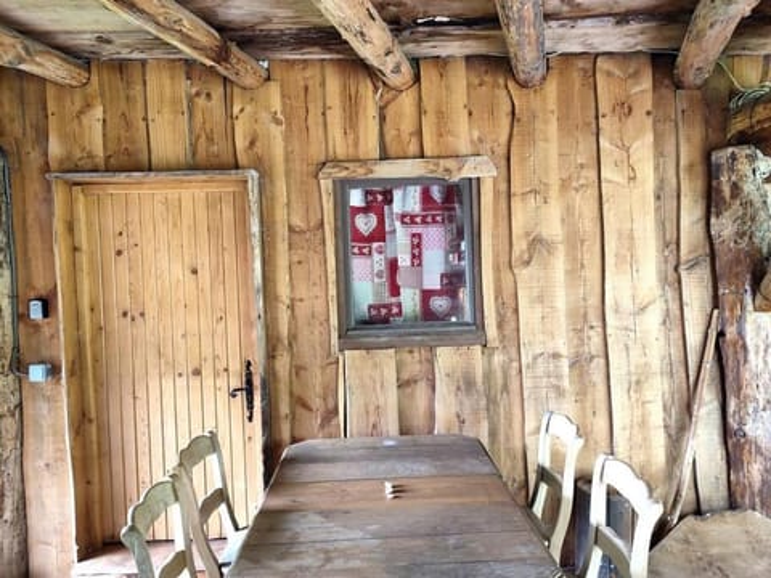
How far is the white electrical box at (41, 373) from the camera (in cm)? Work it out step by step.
Endpoints: (27, 372), (52, 372)
Actual span ≈ 11.7 cm
Apparent span = 52 − 27 = 25 px
Focal length ≈ 580 px
Distance = focal length × actual span / apparent span = 580 × 11.7 / 25 = 271.4 cm
